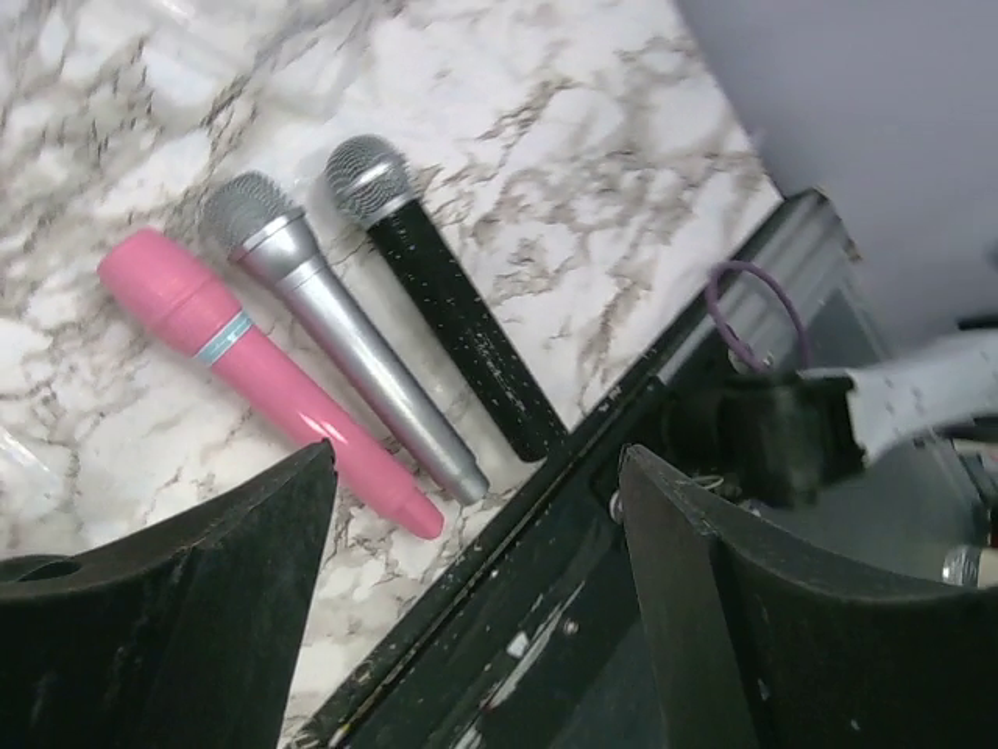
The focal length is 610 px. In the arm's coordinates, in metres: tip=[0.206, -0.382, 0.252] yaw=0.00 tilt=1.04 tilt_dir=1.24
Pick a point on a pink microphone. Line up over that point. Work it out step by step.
Pink microphone: at (184, 305)
Spot straight below the gripper: (293, 441)
Gap right in the picture ~ -0.061 m
Gap up in the picture ~ 0.069 m
Picture right, in the arm's axes = (cos(yaw), sin(yaw)) = (cos(0.00), sin(0.00)) = (1.000, 0.000)
Picture up, in the arm's axes = (-sin(yaw), cos(yaw)) = (0.000, 1.000)
Move = gap right * picture right + gap up * picture up = -0.061 * (1.000, 0.000) + 0.069 * (0.000, 1.000) = (-0.061, 0.069) m
Target = tip + move = (0.206, -0.382) + (-0.061, 0.069) = (0.145, -0.313) m
Length of the move = sqrt((-0.061)**2 + 0.069**2) = 0.092 m
Lined up to begin with (within 0.02 m)? 0.092 >= 0.02, so no
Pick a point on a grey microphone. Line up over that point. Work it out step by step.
Grey microphone: at (265, 234)
Spot straight below the gripper: (293, 441)
Gap right in the picture ~ -0.024 m
Gap up in the picture ~ 0.109 m
Picture right, in the arm's axes = (cos(yaw), sin(yaw)) = (cos(0.00), sin(0.00)) = (1.000, 0.000)
Picture up, in the arm's axes = (-sin(yaw), cos(yaw)) = (0.000, 1.000)
Move = gap right * picture right + gap up * picture up = -0.024 * (1.000, 0.000) + 0.109 * (0.000, 1.000) = (-0.024, 0.109) m
Target = tip + move = (0.206, -0.382) + (-0.024, 0.109) = (0.182, -0.273) m
Length of the move = sqrt((-0.024)**2 + 0.109**2) = 0.112 m
Lined up to begin with (within 0.02 m)? 0.112 >= 0.02, so no
